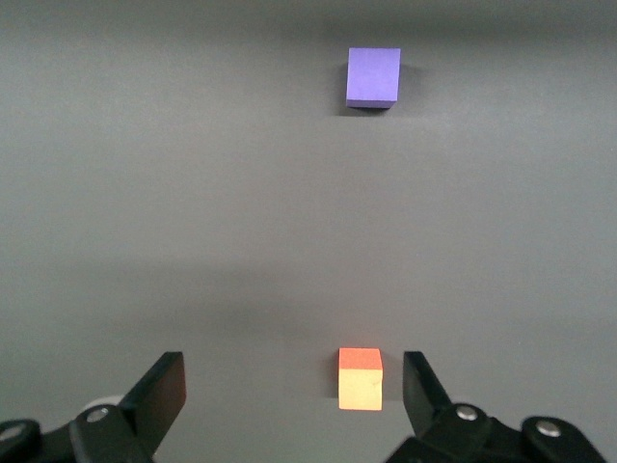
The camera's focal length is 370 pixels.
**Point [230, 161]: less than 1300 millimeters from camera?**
Yes

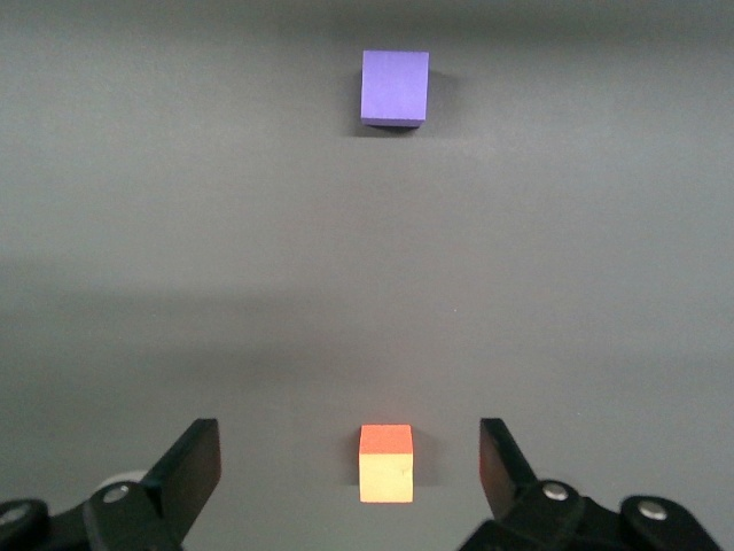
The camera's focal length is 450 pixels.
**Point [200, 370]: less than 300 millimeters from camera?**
No

